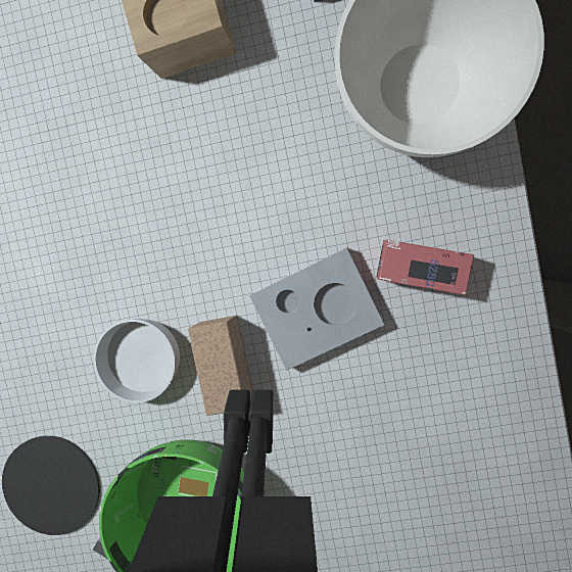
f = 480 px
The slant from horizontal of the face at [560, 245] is 90°.
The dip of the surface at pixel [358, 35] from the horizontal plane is 65°.
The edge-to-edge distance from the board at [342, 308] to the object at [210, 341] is 0.022 m.
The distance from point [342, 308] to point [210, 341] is 0.119 m.
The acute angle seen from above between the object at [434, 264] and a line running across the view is 10°.
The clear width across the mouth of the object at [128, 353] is 0.073 m.
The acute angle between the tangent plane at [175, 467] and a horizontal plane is 0°.
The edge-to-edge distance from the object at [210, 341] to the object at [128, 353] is 0.023 m.
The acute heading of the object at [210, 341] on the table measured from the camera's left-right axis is 79°.
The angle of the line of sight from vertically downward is 8°.
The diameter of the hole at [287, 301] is 0.021 m.
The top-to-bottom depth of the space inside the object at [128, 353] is 0.019 m.
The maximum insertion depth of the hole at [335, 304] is 0.009 m.
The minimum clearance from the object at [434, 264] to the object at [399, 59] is 0.069 m.
